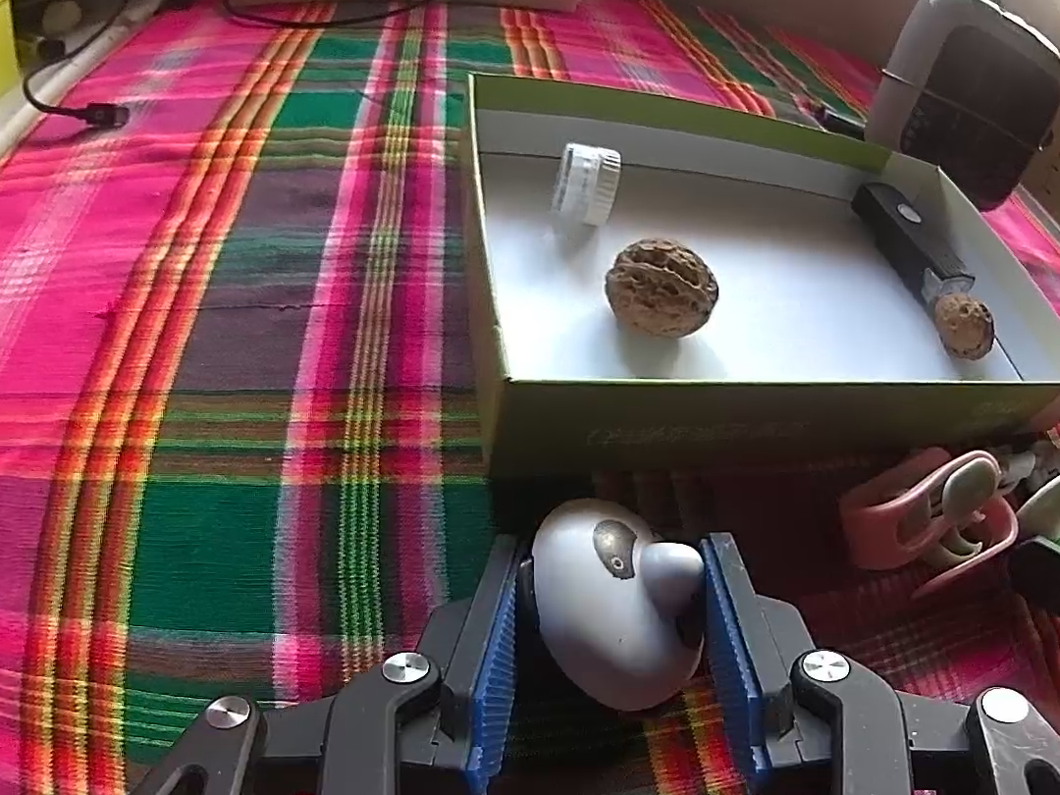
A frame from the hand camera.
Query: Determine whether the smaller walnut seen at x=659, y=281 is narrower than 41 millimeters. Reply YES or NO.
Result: YES.
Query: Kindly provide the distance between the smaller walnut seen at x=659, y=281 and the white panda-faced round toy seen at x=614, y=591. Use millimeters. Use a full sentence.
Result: Measured in 3D, the distance from the smaller walnut seen at x=659, y=281 to the white panda-faced round toy seen at x=614, y=591 is 88 millimeters.
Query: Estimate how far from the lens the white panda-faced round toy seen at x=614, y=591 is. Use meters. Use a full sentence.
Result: The white panda-faced round toy seen at x=614, y=591 is at a depth of 0.103 meters.
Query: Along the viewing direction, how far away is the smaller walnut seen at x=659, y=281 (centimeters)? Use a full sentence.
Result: The camera is separated from the smaller walnut seen at x=659, y=281 by 16.0 centimeters.
